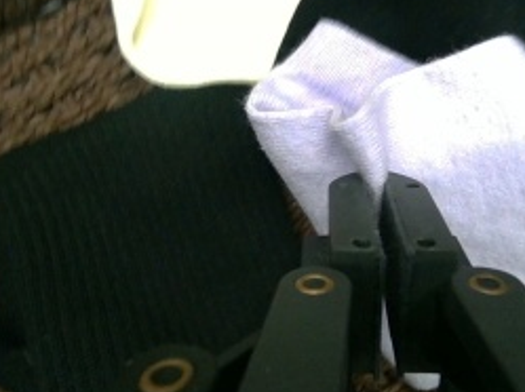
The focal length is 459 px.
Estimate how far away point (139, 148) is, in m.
0.13
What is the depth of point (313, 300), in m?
0.07
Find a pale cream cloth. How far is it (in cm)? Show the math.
Location: (203, 5)
Edge pixels: (112, 10), (296, 10)
Span in pixels = 296 - 112 = 184 px
True span ≈ 5.0 cm
Distance from the camera = focal length · true span / span in pixels = 459 · 5.0 / 184 = 12.5 cm
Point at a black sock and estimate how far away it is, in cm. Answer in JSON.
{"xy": [131, 249], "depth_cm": 12.4}
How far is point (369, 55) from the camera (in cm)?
10.8
